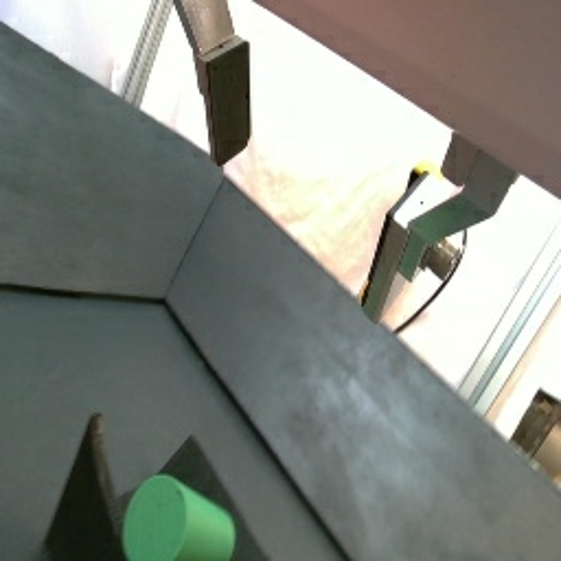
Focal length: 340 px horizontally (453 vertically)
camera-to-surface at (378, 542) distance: 33.8 centimeters
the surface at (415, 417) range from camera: 40.1 centimeters
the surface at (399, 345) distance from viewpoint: 45.0 centimeters
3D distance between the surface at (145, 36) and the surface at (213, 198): 51.4 centimeters
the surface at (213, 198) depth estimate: 59.7 centimeters
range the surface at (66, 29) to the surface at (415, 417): 97.5 centimeters
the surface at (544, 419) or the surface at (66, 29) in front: the surface at (544, 419)
